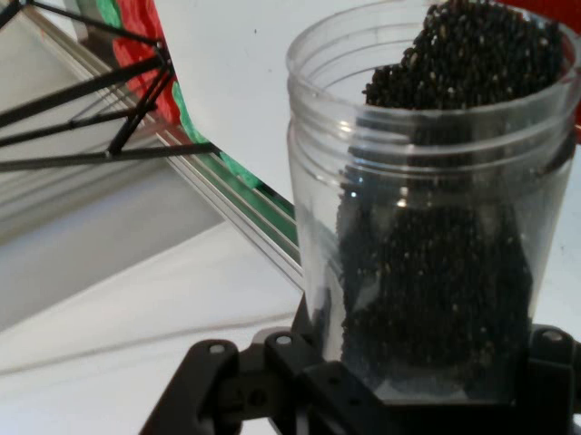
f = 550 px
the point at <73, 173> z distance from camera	1074 mm.
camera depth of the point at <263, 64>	518 mm.
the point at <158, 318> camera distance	776 mm.
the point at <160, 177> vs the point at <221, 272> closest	The point at <221, 272>.
